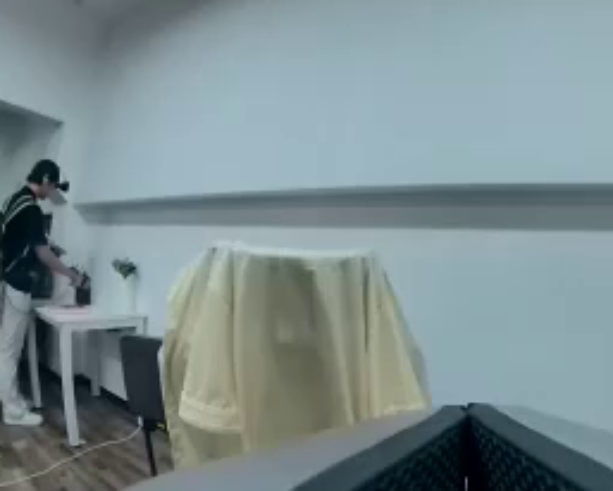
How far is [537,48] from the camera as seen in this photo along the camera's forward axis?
1085 mm

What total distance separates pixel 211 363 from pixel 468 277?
102.9cm

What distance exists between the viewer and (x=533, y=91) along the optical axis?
3.597ft

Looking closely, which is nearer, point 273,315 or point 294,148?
point 273,315

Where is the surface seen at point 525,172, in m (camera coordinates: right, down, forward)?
(0.766, -0.266, 1.108)

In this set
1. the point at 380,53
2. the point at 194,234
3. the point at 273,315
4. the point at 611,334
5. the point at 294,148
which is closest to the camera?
the point at 273,315

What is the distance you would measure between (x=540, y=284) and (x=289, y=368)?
100.1 cm

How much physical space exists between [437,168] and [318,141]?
0.602 m

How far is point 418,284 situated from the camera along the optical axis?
4.718 feet

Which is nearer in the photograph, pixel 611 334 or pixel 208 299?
pixel 208 299

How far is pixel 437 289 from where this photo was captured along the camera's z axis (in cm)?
138.4

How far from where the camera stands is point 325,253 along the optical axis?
0.619 metres

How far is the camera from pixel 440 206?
4.558 ft

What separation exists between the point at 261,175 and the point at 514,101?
124.6 centimetres

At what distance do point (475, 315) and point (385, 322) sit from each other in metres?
0.822

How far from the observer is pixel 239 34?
83.52 inches

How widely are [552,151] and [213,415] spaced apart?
127.0cm

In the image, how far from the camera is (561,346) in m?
1.062

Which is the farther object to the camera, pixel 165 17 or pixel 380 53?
pixel 165 17

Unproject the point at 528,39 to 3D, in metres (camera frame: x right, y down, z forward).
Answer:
(0.812, -0.848, 1.110)

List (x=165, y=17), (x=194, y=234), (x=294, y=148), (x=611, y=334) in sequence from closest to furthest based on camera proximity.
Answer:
(x=611, y=334) → (x=294, y=148) → (x=194, y=234) → (x=165, y=17)

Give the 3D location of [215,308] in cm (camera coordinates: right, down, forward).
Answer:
(-14.8, 10.1, 62.6)

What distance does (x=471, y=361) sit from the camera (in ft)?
4.216
